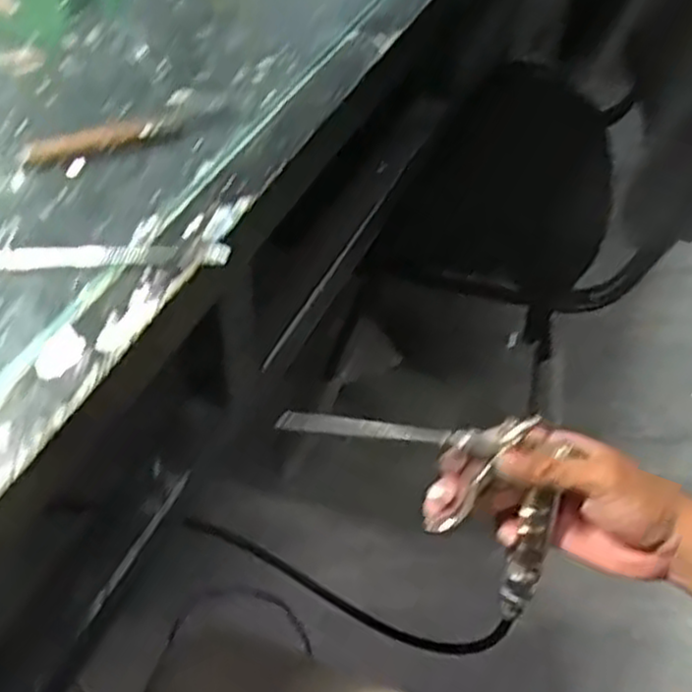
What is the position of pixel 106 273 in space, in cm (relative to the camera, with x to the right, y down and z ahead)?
(-11.4, -3.4, 36.2)

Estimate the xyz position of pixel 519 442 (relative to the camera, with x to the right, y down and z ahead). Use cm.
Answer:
(10.3, 5.8, 48.1)

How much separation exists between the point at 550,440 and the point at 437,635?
0.714 meters

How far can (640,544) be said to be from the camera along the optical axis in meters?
0.489

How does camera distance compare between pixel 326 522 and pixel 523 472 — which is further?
pixel 326 522

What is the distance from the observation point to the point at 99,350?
0.328 m

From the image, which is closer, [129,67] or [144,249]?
[144,249]

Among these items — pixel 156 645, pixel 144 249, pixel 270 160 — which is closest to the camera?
pixel 144 249

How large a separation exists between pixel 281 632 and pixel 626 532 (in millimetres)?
714

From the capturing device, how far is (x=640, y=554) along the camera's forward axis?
0.489 meters

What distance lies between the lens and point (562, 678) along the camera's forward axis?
1034 millimetres

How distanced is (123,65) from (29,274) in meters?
0.218

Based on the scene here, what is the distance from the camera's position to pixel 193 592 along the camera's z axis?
99.3 cm

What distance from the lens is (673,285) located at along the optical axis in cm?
153.3

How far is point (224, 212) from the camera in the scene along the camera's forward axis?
398 mm

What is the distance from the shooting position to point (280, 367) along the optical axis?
0.983 metres

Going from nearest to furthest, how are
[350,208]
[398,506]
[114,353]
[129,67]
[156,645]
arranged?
[114,353]
[129,67]
[350,208]
[156,645]
[398,506]

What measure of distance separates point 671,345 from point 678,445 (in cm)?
19.3

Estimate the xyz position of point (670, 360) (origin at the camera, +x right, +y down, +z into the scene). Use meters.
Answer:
(0.541, 0.025, 1.378)

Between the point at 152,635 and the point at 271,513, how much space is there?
22.5 centimetres

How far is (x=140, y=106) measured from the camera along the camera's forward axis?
49.0cm

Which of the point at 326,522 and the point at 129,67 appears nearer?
the point at 129,67

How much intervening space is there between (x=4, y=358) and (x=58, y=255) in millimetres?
63
